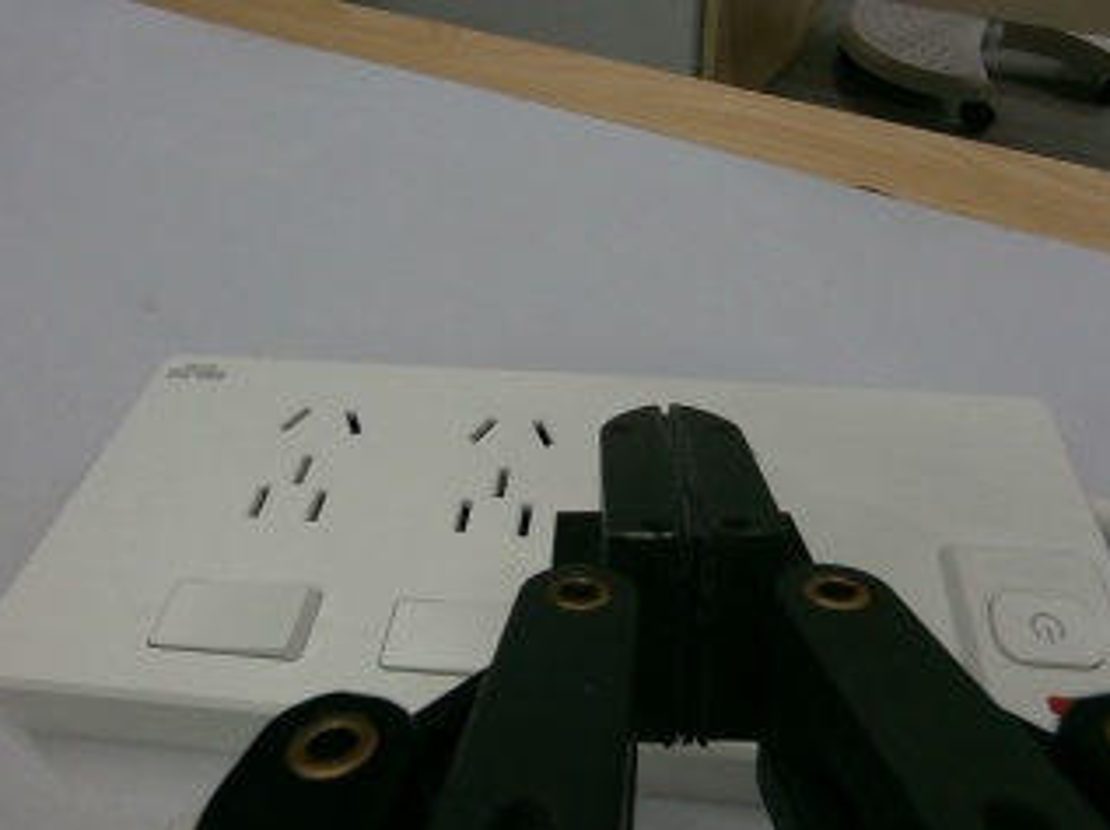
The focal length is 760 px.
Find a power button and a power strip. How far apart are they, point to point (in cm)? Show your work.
Power button: at (1045, 621), depth ~ 13.3 cm
Power strip: at (292, 551), depth ~ 15.1 cm
Offset across the image ~ 14.0 cm
Depth offset = 15.1 - 13.3 = 1.8 cm
Total distance = sqrt(offset across the image**2 + depth offset**2) = sqrt(14.0**2 + 1.8**2) = 14.1 cm
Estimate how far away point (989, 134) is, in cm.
151.5
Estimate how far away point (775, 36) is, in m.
1.58
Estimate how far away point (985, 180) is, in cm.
31.5
